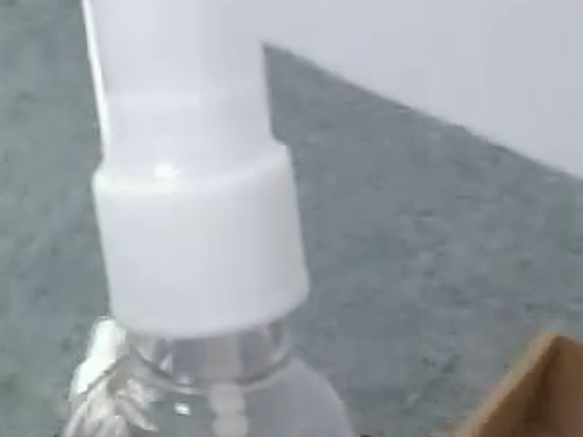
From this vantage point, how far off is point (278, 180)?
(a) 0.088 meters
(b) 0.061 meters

a

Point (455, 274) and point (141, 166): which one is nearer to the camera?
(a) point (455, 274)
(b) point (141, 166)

b

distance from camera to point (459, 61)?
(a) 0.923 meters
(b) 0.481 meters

b

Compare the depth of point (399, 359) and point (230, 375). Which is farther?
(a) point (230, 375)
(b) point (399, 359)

b

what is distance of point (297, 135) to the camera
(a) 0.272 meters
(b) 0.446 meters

b

